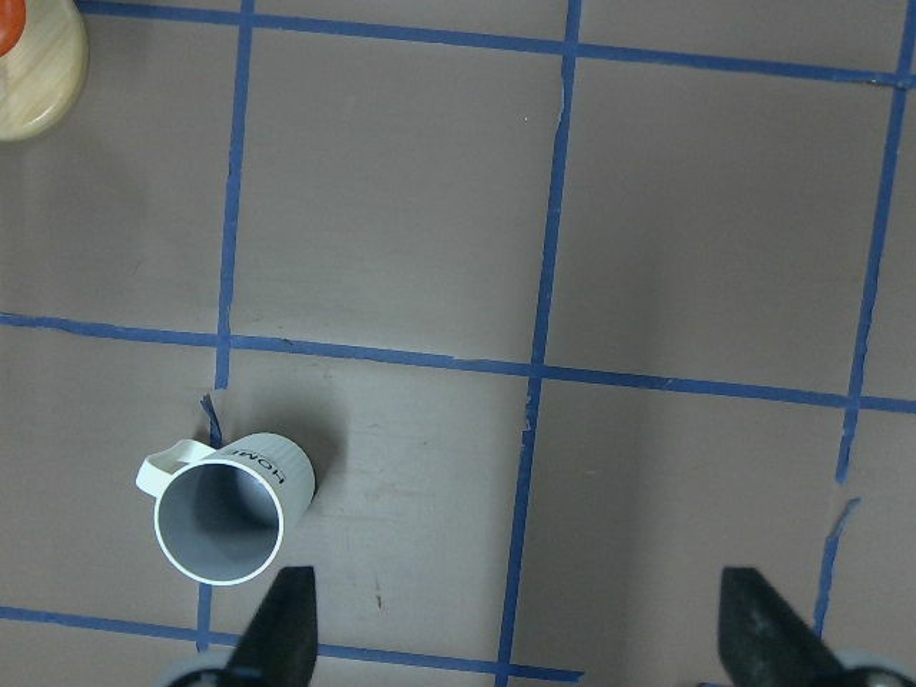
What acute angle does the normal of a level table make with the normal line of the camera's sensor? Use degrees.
5

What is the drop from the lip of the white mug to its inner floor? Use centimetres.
9.6

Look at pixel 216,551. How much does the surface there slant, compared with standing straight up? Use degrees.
1

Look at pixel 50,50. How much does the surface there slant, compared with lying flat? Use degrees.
10

